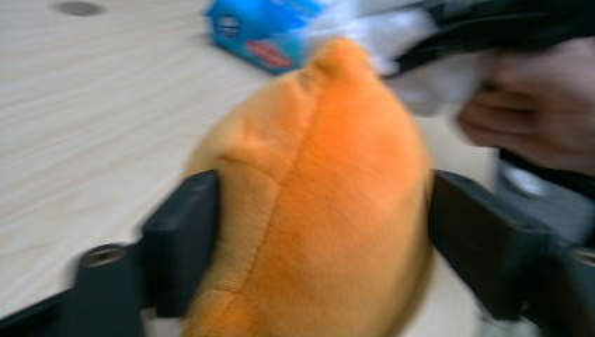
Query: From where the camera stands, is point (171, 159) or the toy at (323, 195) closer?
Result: toy at (323, 195)
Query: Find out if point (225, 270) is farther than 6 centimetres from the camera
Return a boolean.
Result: True
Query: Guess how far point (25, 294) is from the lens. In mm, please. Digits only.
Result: 151
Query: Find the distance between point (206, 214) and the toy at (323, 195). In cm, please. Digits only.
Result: 3.1
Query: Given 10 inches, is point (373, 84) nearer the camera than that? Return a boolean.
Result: True
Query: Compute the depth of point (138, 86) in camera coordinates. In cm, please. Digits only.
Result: 28.9
